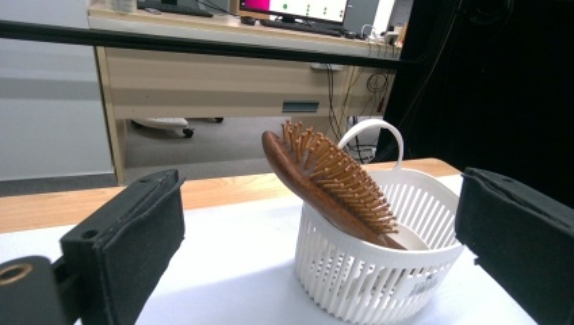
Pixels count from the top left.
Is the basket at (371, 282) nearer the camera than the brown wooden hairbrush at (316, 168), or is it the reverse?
the brown wooden hairbrush
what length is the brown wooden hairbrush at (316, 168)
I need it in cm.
12 cm
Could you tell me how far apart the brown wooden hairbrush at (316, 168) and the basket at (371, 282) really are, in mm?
112 mm
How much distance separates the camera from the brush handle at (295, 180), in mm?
181 mm
